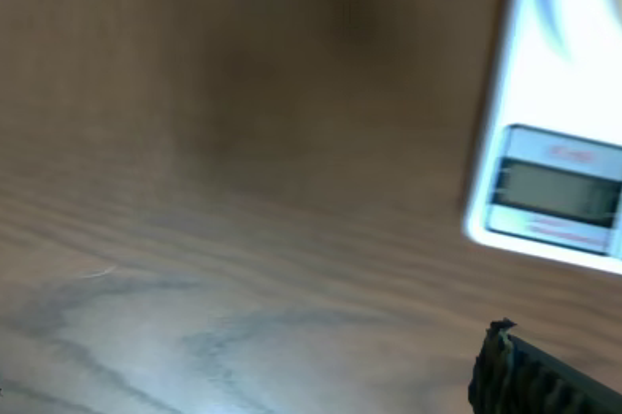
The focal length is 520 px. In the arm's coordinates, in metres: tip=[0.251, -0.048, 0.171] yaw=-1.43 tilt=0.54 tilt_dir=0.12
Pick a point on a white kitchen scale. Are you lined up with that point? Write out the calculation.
White kitchen scale: pixel (606, 187)
Going straight down, the gripper lands at: (228, 274)
Error right in the image: about 0.187 m
Error up in the image: about 0.046 m
Image right, in the arm's axes = (cos(yaw), sin(yaw)) = (cos(-1.43), sin(-1.43)) = (0.140, -0.990)
Image up, in the arm's axes = (-sin(yaw), cos(yaw)) = (0.990, 0.140)
Move = error right * image right + error up * image up = 0.187 * (0.140, -0.990) + 0.046 * (0.990, 0.140) = (0.072, -0.179) m
Target = tip + move = (0.251, -0.048) + (0.072, -0.179) = (0.323, -0.227) m
Distance to move = sqrt(0.072^2 + (-0.179)^2) = 0.193 m
Lined up (within 0.02 m)? 0.193 >= 0.02, so no
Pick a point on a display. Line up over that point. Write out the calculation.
Display: pixel (540, 189)
Going straight down, the gripper lands at: (228, 274)
Error right in the image: about 0.154 m
Error up in the image: about 0.046 m
Image right, in the arm's axes = (cos(yaw), sin(yaw)) = (cos(-1.43), sin(-1.43)) = (0.140, -0.990)
Image up, in the arm's axes = (-sin(yaw), cos(yaw)) = (0.990, 0.140)
Move = error right * image right + error up * image up = 0.154 * (0.140, -0.990) + 0.046 * (0.990, 0.140) = (0.067, -0.146) m
Target = tip + move = (0.251, -0.048) + (0.067, -0.146) = (0.318, -0.194) m
Distance to move = sqrt(0.067^2 + (-0.146)^2) = 0.161 m
Lined up already (within 0.02 m)? 0.161 >= 0.02, so no
